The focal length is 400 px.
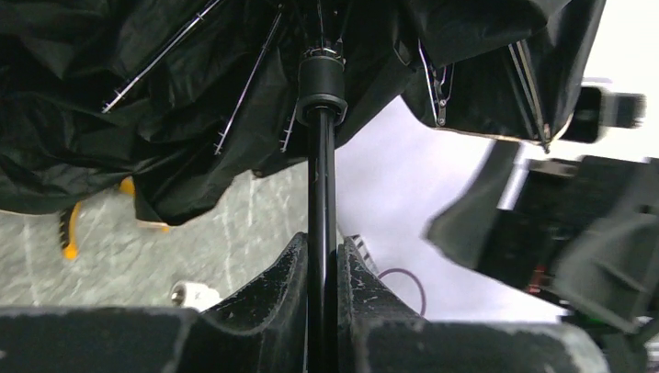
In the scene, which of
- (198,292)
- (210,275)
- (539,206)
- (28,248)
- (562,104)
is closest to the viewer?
(562,104)

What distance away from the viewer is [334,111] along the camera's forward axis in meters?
0.14

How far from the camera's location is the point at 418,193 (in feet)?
2.30

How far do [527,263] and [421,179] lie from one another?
438 millimetres

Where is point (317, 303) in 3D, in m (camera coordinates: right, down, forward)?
(-0.003, 0.034, 0.113)

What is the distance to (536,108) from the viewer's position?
0.15 metres

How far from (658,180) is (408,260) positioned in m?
0.58

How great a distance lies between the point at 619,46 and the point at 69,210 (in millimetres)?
671

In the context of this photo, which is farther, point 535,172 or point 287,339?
point 535,172

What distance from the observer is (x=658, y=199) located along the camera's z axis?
21.2 cm

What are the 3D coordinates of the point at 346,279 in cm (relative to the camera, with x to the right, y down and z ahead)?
(0.5, 2.4, 10.1)

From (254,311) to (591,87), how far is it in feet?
0.95

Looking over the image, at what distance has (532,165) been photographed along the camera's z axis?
0.29m

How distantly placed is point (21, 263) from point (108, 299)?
8.6cm

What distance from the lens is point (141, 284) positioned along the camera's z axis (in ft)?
1.47

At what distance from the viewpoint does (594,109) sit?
0.27m

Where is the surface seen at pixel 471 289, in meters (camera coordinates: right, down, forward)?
(0.268, 0.194, 0.729)

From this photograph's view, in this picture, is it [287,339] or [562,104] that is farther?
[562,104]

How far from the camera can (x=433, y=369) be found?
32mm

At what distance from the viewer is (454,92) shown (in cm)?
15.6

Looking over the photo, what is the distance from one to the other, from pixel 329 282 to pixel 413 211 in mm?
627

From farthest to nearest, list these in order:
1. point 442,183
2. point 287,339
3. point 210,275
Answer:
point 442,183 > point 210,275 > point 287,339

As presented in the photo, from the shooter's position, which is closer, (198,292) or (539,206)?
(539,206)
